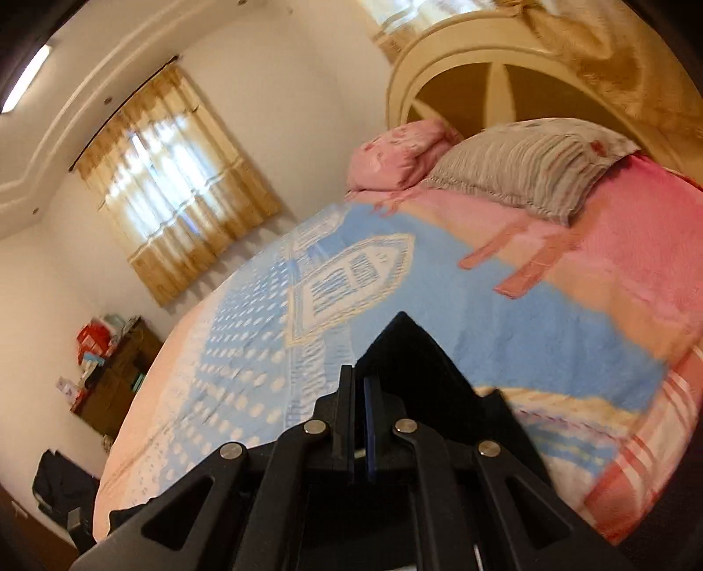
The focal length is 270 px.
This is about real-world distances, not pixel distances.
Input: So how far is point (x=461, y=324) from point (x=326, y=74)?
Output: Approx. 2.4 m.
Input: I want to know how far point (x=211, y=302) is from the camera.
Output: Approx. 1.3 m.
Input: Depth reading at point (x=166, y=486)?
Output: Approx. 0.3 m.
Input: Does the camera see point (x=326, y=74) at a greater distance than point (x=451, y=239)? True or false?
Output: True.
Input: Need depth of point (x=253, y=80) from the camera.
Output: Approx. 1.6 m.
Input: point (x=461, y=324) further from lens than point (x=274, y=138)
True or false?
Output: False.
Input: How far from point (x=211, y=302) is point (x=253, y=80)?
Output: Approx. 1.9 m.
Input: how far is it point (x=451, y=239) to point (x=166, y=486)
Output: Approx. 0.8 m.
